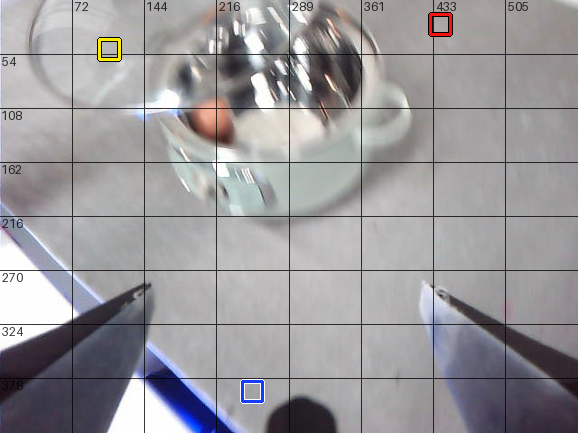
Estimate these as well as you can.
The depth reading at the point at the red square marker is 615 millimeters.
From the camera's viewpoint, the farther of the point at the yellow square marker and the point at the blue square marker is the point at the yellow square marker.
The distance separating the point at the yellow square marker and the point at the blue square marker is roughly 548 millimeters.
